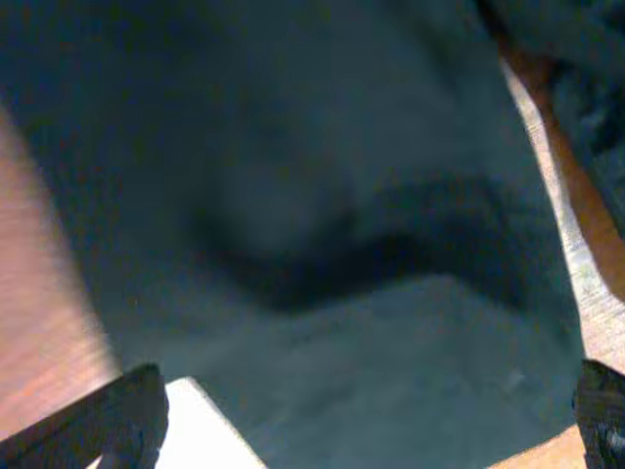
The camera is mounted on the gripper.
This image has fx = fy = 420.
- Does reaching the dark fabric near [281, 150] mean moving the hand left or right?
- For the dark fabric near [281, 150], it's left.
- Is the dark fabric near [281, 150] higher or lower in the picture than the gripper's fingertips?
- The dark fabric near [281, 150] is higher in the picture.
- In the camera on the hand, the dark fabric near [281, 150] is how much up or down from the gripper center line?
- It's 2.7 centimetres up.
